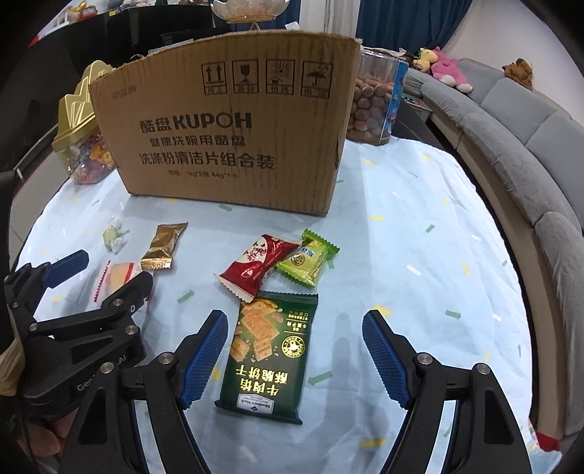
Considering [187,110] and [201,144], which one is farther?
[201,144]

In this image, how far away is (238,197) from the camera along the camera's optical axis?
195 mm

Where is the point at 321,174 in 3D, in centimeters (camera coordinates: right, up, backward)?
(1.9, 5.7, -16.0)

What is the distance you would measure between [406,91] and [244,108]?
184.5 cm

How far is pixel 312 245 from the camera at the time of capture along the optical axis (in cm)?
16.5

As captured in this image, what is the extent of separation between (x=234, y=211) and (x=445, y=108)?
1.45m

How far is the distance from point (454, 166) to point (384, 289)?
0.28m

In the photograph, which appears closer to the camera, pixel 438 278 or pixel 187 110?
pixel 187 110

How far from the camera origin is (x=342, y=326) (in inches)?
5.70

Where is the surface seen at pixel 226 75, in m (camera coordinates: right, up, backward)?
(-0.043, 0.108, -0.102)

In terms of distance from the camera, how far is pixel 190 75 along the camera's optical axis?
10.1 cm

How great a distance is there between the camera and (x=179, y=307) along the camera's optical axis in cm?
14.6

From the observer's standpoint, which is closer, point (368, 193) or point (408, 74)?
point (368, 193)

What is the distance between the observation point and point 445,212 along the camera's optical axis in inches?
8.57

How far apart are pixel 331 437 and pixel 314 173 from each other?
182 mm

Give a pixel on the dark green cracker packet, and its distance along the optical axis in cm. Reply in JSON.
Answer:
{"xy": [270, 354], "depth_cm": 12.4}

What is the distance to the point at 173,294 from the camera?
0.15 m

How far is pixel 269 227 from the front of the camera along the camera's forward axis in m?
0.19
